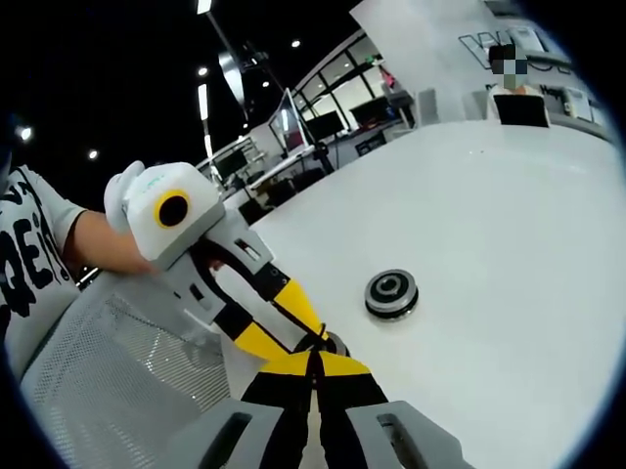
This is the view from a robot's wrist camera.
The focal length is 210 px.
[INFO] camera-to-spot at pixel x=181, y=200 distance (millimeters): 119
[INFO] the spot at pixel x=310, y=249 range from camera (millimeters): 303
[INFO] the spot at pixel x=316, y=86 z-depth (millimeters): 3181
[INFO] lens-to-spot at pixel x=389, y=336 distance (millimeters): 138
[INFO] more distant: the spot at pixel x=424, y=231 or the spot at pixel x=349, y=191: spot at pixel x=349, y=191
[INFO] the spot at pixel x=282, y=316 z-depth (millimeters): 212
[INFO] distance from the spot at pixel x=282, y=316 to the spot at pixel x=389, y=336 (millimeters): 117
